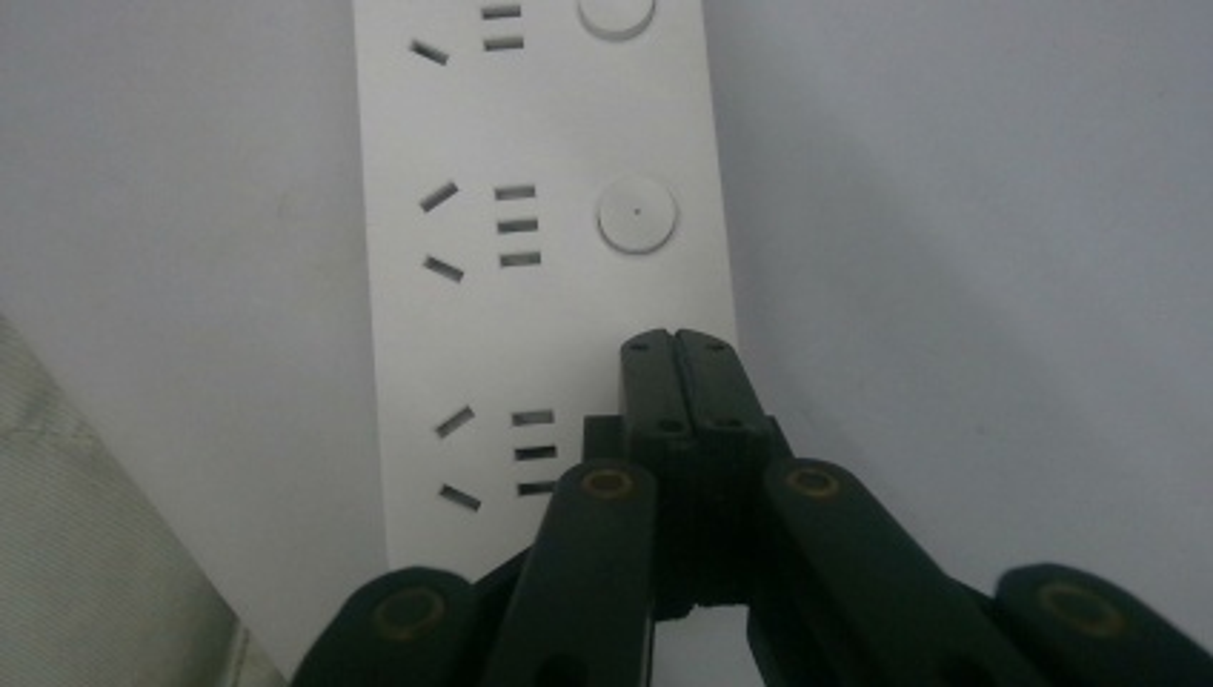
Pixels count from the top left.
Can I get the width of the round button at (630, 216)?
Answer: about 0.014 metres
How far does the camera sit from the round button at (630, 216)?
Answer: about 0.113 metres
closer one? the pale sleeve at (101, 548) / the strip at (527, 287)
Answer: the strip
